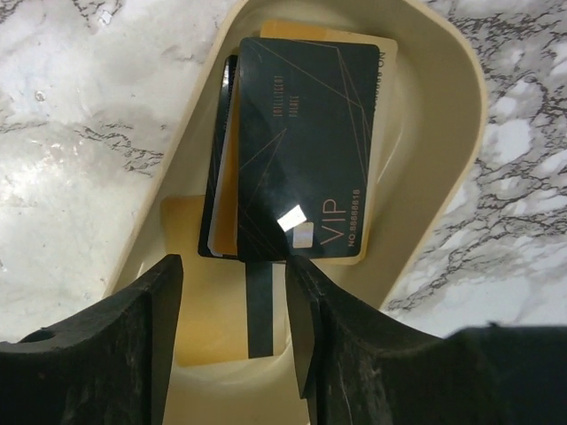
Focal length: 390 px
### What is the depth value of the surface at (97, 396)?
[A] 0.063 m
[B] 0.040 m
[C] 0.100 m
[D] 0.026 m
[A]

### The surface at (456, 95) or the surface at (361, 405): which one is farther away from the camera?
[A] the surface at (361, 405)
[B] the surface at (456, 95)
[B]

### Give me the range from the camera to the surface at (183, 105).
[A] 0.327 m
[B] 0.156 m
[B]

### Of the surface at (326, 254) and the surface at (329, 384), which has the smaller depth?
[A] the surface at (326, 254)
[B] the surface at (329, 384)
[B]

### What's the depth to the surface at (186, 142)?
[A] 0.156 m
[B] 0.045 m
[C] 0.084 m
[A]

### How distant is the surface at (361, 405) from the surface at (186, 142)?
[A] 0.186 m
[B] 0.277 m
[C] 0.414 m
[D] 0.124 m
[D]

